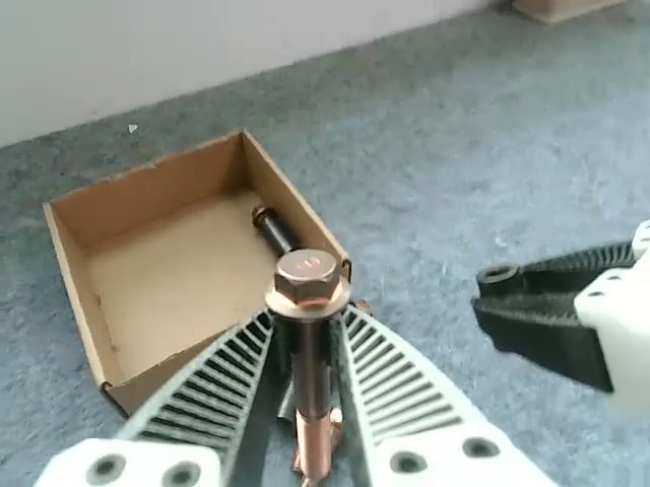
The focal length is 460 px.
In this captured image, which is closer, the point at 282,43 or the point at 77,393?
the point at 77,393

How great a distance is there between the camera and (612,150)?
0.417 metres

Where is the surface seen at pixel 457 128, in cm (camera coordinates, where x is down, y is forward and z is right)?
(-11.0, 43.9, 12.7)

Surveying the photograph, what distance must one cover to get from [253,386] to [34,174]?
0.400 m

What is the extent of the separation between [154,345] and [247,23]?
332 mm

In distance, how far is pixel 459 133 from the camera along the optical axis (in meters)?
0.434

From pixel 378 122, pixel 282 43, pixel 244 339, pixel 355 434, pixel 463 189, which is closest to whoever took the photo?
pixel 355 434

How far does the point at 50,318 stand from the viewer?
31.2 centimetres

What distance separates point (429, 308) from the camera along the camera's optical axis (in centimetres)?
31.2

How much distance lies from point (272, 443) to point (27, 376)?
16.0cm

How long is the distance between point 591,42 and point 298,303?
0.601 m

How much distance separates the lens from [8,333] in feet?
0.996

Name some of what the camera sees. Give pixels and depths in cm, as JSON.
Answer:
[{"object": "cardboard box", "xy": [76, 269], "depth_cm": 29.5}, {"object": "copper bolt", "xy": [309, 294], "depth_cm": 11.2}]

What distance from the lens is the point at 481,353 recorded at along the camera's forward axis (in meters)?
0.292

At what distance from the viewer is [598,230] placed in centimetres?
35.6

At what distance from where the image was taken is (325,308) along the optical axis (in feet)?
0.370

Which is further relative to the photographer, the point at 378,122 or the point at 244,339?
the point at 378,122

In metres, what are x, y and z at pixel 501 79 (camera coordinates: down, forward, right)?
(-0.176, 0.495, 0.190)
